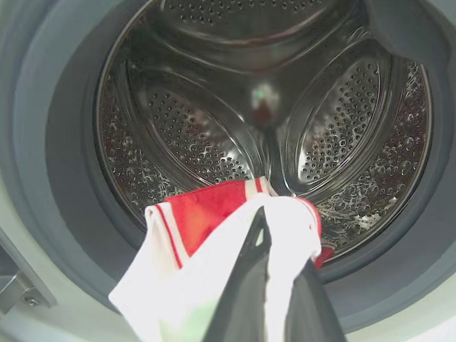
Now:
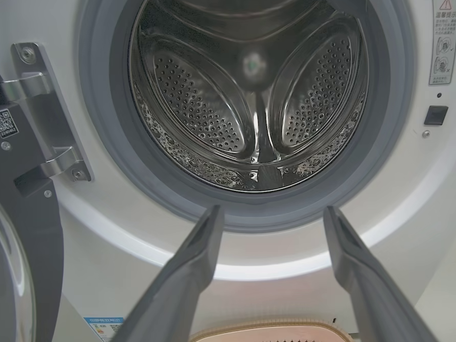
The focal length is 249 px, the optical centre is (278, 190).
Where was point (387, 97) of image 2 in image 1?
out of view
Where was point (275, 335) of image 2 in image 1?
out of view
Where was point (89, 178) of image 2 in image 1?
[48, 305]
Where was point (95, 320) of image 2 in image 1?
out of view
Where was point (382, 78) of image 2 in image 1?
out of view
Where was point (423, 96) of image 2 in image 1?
out of view
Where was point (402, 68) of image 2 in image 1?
out of view
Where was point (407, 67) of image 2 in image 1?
out of view
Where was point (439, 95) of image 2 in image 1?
out of view
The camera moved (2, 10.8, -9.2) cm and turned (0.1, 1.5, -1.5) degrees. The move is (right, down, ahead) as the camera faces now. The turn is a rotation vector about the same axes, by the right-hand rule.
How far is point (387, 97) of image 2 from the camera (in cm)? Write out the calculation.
In image 1: out of view, so can't triangulate
Estimated depth ≈ 27.3 cm
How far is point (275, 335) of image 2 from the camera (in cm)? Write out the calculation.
In image 1: out of view, so can't triangulate
Estimated depth ≈ 43.0 cm
